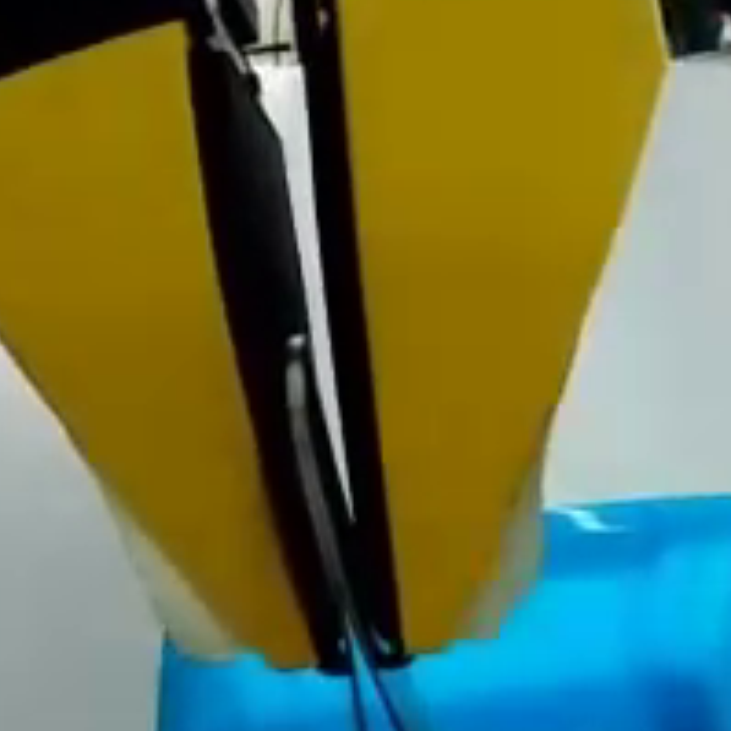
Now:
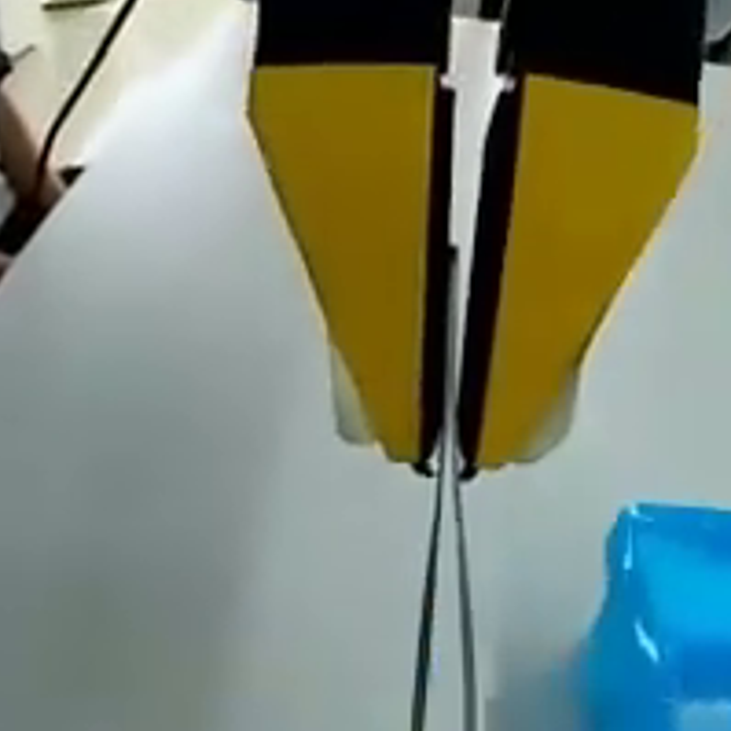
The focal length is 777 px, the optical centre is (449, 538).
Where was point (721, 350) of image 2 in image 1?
hidden
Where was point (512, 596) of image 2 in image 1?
hidden
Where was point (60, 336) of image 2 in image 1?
out of view
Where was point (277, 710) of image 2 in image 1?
out of view
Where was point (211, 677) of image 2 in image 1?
out of view
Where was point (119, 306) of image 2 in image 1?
out of view
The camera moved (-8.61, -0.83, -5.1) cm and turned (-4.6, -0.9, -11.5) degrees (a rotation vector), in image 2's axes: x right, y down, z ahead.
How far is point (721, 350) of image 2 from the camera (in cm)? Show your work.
Same point in image 1: hidden, so can't triangulate
Depth by eye ≈ 32.6 cm
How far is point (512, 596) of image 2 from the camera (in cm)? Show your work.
Same point in image 1: hidden, so can't triangulate
Depth by eye ≈ 23.3 cm
